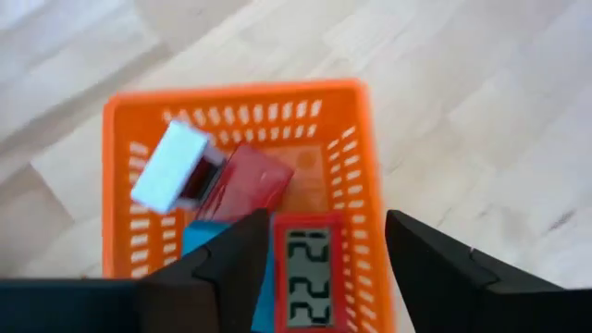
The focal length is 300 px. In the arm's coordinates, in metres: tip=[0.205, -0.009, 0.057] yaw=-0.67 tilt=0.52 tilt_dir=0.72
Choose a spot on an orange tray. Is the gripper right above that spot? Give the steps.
Orange tray: pixel (356, 176)
Going straight down, the gripper lands at: (304, 221)
Error right in the image ~ 0.021 m
Error up in the image ~ 0.022 m
Image right, in the arm's axes = (cos(yaw), sin(yaw)) = (cos(-0.67), sin(-0.67)) = (0.784, -0.621)
Image up, in the arm's axes = (-sin(yaw), cos(yaw)) = (0.621, 0.784)
Move = error right * image right + error up * image up = 0.021 * (0.784, -0.621) + 0.022 * (0.621, 0.784) = (0.030, 0.004) m
Goal = tip + move = (0.205, -0.009) + (0.030, 0.004) = (0.235, -0.005) m
Distance to move = sqrt(0.030**2 + 0.004**2) = 0.030 m
Lined up (within 0.02 m)? 0.030 >= 0.02, so no
